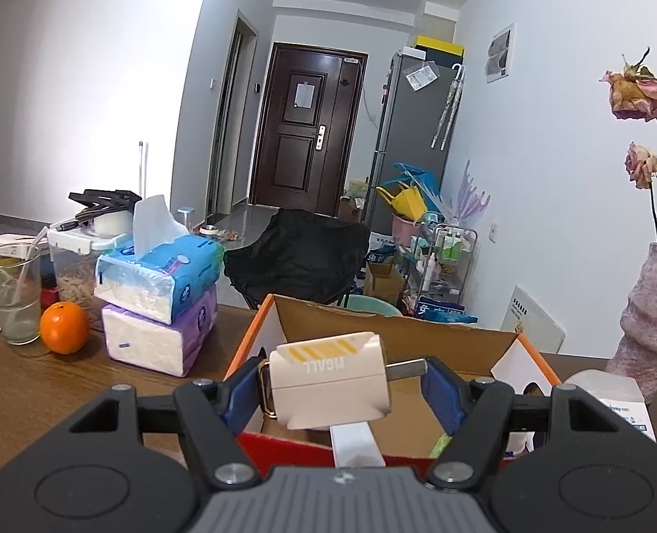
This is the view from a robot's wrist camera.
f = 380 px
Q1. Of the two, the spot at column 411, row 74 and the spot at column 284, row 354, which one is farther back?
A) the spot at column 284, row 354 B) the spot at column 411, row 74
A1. B

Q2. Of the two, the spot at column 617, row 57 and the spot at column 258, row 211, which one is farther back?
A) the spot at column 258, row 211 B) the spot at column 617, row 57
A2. A

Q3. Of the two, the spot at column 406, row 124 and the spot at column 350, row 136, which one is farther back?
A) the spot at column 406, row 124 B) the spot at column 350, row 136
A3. B

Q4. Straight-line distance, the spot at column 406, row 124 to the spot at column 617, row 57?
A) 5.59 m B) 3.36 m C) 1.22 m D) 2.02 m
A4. D

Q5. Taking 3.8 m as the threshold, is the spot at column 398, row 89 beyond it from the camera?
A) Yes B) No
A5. B

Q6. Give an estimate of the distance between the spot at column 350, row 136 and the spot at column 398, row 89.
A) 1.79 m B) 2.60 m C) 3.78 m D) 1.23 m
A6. A

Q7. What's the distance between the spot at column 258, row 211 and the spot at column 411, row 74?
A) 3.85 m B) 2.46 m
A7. B

